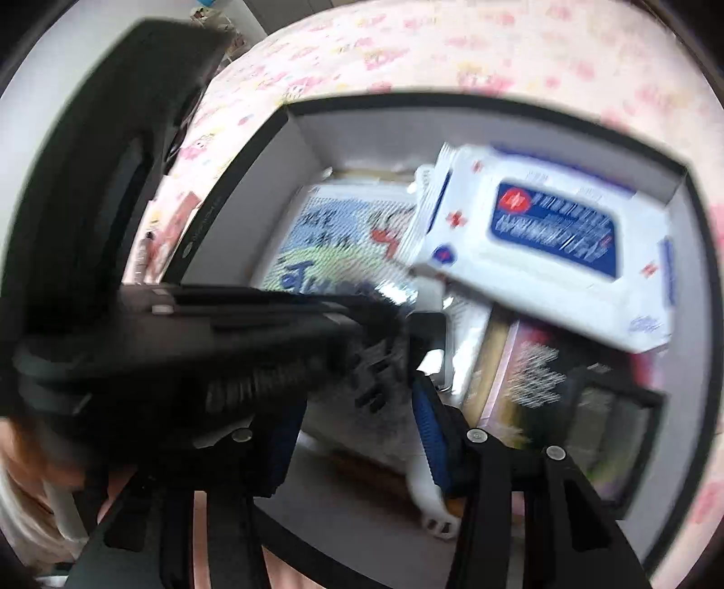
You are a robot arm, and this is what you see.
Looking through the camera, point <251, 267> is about 198 mm away.
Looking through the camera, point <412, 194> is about 171 mm away.
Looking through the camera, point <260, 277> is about 195 mm away.
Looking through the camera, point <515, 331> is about 125 mm away.
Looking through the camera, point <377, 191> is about 182 mm away.
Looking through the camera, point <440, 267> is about 133 mm away.
